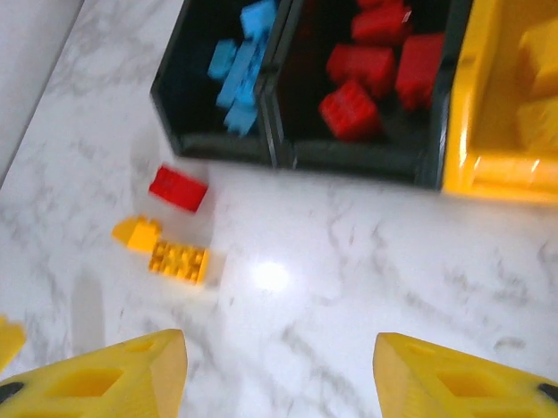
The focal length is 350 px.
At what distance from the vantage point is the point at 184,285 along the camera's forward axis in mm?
330

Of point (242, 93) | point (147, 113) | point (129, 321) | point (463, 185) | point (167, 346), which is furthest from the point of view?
point (147, 113)

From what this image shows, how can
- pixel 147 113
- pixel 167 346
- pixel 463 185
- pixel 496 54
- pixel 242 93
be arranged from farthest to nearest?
pixel 147 113
pixel 242 93
pixel 496 54
pixel 463 185
pixel 167 346

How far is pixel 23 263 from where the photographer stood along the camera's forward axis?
464 millimetres

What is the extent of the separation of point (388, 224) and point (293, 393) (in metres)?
0.143

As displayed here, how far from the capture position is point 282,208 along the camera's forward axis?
1.000 ft

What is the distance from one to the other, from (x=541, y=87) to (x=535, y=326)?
14.7 centimetres

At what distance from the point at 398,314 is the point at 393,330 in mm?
11

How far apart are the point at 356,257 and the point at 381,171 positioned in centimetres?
6.7

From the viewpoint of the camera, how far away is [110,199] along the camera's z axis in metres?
0.418

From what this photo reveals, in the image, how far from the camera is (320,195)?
29.2 centimetres

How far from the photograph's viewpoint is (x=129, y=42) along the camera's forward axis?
19.58 inches

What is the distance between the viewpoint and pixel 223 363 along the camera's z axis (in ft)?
0.947

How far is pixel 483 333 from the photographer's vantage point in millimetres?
214

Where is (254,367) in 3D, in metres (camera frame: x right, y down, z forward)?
(-0.019, 0.125, 0.275)

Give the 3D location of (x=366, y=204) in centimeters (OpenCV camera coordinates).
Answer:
(6.7, -0.4, 27.2)

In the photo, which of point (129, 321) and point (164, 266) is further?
point (129, 321)

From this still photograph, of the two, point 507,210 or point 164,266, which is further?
point 164,266

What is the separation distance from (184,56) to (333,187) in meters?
0.179

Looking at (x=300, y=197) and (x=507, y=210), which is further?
(x=300, y=197)

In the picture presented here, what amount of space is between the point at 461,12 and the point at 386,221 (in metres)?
0.137

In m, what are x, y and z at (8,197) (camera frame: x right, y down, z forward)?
(-0.414, -0.017, 0.532)

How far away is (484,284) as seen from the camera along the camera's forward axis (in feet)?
0.725
